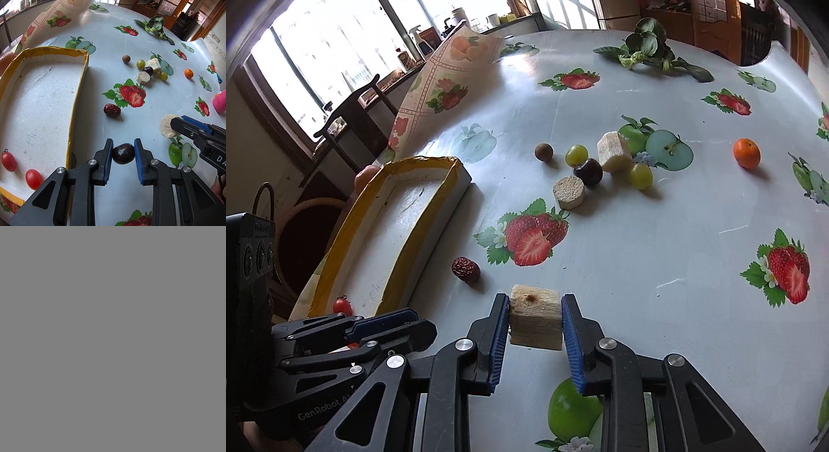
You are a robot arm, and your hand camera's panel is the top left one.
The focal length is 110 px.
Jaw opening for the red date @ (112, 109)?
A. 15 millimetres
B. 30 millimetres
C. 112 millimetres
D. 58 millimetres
B.
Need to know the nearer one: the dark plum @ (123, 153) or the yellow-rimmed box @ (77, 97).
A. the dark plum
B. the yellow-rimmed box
A.
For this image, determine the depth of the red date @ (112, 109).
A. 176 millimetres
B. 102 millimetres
A.
